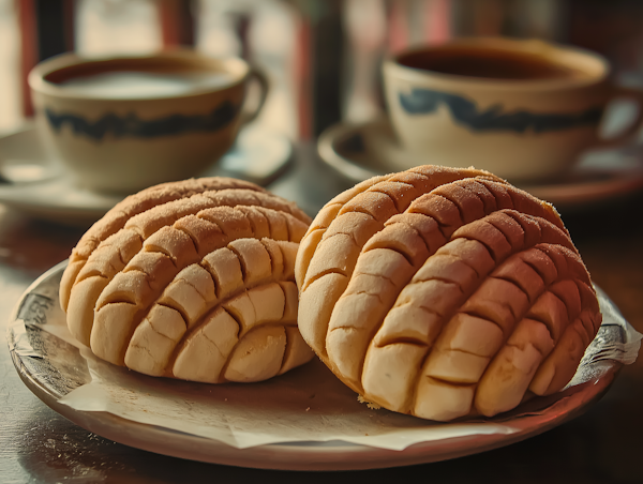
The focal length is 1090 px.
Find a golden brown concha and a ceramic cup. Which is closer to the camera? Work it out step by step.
Golden brown concha: at (444, 292), depth ≈ 34.1 cm
Ceramic cup: at (140, 115), depth ≈ 55.2 cm
Compare the depths: 34.1 < 55.2
Closer to the camera: golden brown concha
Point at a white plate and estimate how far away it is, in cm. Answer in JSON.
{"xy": [72, 371], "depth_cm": 37.4}
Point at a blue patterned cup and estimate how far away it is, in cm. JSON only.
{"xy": [502, 105], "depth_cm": 57.2}
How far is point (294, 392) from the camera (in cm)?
37.8
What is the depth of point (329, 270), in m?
0.359
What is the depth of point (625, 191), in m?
0.549
